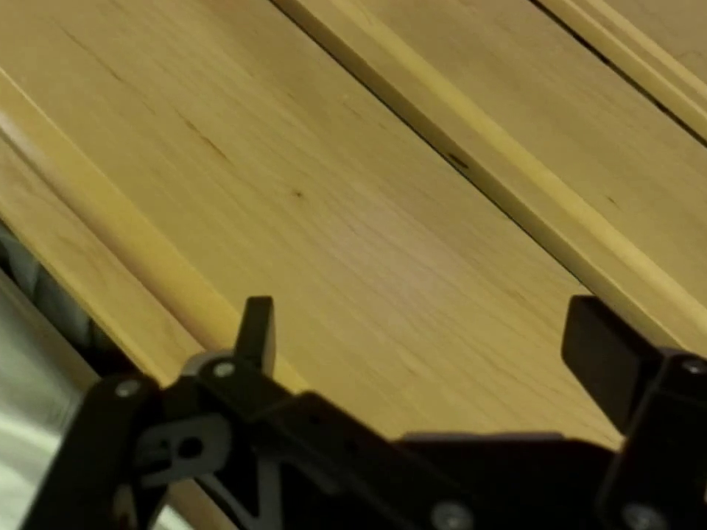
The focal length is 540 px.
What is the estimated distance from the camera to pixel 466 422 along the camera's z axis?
0.810ft

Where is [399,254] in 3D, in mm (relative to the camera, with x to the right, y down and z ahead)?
(23, -5, 277)

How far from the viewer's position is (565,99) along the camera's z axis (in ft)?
1.41

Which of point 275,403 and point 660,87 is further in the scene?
point 660,87

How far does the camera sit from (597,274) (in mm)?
355

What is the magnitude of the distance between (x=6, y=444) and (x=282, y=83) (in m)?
0.22

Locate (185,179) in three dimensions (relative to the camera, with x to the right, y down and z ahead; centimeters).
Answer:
(-8.1, -4.1, 25.4)

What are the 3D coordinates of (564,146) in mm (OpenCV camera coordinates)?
(153, -87, 403)

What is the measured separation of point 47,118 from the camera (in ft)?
0.80

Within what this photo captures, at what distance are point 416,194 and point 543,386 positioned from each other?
11.8 cm

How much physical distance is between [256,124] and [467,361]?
0.16 m

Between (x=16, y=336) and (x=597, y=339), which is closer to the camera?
(x=597, y=339)

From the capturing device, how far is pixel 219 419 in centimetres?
10.6

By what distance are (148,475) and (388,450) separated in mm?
49

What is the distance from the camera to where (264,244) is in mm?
253

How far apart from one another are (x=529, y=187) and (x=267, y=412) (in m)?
0.32

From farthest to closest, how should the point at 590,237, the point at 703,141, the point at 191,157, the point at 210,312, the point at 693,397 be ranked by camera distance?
the point at 703,141, the point at 590,237, the point at 191,157, the point at 210,312, the point at 693,397

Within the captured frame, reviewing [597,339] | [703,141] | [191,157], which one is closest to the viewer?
[597,339]

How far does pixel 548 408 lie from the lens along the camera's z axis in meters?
0.27

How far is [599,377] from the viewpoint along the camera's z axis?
5.74 inches

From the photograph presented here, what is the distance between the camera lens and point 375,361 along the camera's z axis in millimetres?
245

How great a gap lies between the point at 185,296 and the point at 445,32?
12.01 inches
